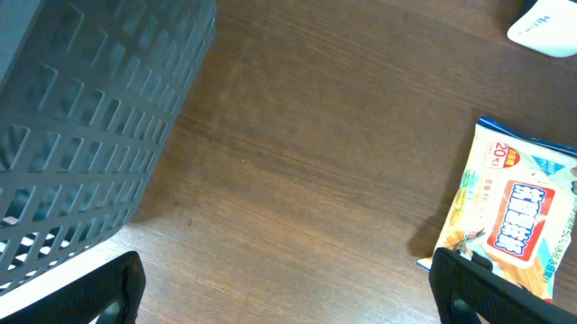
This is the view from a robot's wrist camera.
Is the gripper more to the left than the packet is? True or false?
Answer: True.
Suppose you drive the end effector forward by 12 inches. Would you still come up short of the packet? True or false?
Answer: False.
